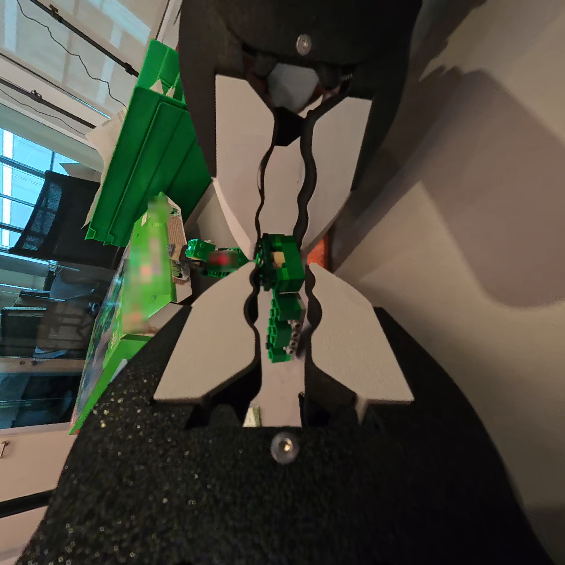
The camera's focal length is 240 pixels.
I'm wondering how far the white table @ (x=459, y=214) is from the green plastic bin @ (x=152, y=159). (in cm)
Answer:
37.3 centimetres
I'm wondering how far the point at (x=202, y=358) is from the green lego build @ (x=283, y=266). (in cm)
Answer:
7.9 centimetres
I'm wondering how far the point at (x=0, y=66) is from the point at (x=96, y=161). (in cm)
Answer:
114.0 centimetres
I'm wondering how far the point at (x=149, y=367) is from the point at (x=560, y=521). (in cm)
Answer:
13.4 centimetres
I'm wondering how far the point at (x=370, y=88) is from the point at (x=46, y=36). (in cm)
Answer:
456.8 centimetres
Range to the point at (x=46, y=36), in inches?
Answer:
104.6 inches
